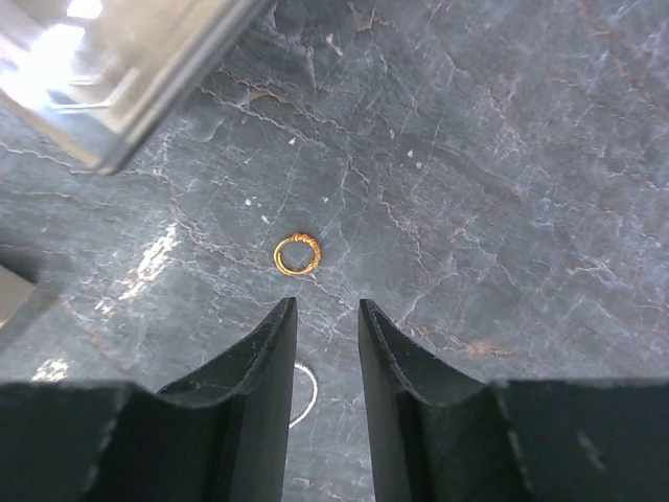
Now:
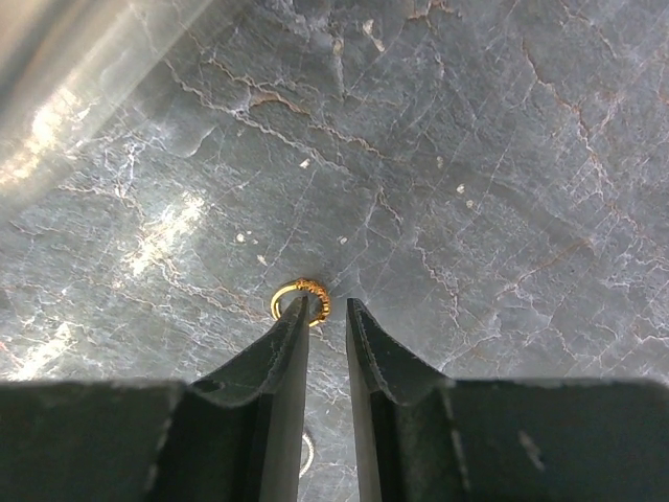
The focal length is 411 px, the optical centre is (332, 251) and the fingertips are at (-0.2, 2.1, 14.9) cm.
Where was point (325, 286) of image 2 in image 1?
[315, 238]
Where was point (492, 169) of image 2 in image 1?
[432, 137]
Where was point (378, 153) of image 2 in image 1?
[346, 130]
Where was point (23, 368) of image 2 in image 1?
[82, 323]
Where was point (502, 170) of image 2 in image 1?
[439, 137]
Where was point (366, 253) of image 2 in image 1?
[344, 209]
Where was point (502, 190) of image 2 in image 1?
[441, 153]
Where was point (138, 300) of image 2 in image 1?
[171, 258]
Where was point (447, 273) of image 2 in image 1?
[409, 222]
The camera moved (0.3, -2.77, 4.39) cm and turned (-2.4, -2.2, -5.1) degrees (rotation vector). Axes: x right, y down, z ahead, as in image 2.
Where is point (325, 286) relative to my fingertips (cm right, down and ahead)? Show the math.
Match in image 1: (315, 238)
Lens distortion: small
Without the rotation = (315, 238) rotated by (2.4, 2.2, 5.1) degrees = (333, 220)
Disparity in y = 220 − 286 = -66 px
Pixels from centre = 220 − 251 = -31 px
Depth = (focal length × move down − pixels from centre × move ahead) / disparity = (411 × (-2.77) − (-31) × 4.39) / (-66) = (-1138.47 − (-136.09)) / (-66) = -1002.38 / (-66) = 15.2 cm
Right of the camera = (x − centre x) × depth / focal length = (325 − 332) × 15.2 / 411 = -0.3 cm
Down from the camera = (y − centre y) × depth / focal length = (286 − 251) × 15.2 / 411 = 1.3 cm
Offset = (right, down, depth) − fingertips = (-0.3, 1.3, 15.2) − (-0.2, 2.1, 14.9) = (-0.1, -0.8, 0.3) cm
Would closing now pinch that exact spot? maybe
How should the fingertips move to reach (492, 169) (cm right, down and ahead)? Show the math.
Match in image 1: (432, 137)
Lens distortion: small
Without the rotation = (432, 137) rotated by (2.4, 2.2, 5.1) degrees = (461, 127)
Disparity in y = 127 − 169 = -42 px
Pixels from centre = 127 − 251 = -124 px
Depth = (focal length × move down − pixels from centre × move ahead) / disparity = (411 × (-2.77) − (-124) × 4.39) / (-42) = (-1138.47 − (-544.36)) / (-42) = -594.11 / (-42) = 14.1 cm
Right of the camera = (x − centre x) × depth / focal length = (492 − 332) × 14.1 / 411 = 5.5 cm
Down from the camera = (y − centre y) × depth / focal length = (169 − 251) × 14.1 / 411 = -2.8 cm
Offset = (right, down, depth) − fingertips = (5.5, -2.8, 14.1) − (-0.2, 2.1, 14.9) = (5.7, -4.9, -0.8) cm
Would closing now pinch that exact spot? no
